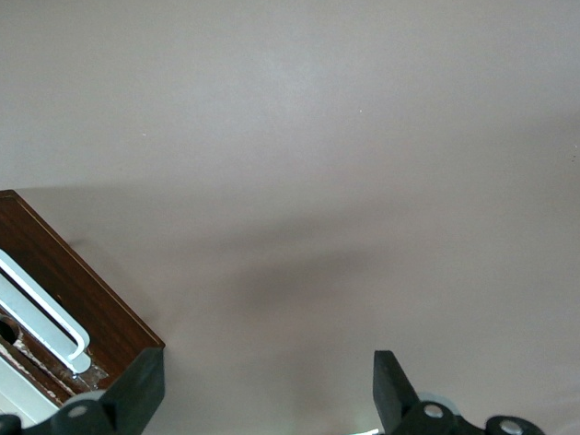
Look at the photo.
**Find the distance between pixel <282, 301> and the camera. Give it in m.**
About 0.62 meters.

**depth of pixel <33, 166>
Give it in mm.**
About 565 millimeters.

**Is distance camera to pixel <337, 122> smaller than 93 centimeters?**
Yes.

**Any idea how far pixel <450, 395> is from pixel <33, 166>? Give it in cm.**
About 83 centimeters.

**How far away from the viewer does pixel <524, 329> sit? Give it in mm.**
About 641 millimeters.

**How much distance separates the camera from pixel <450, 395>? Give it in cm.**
About 67 centimeters.

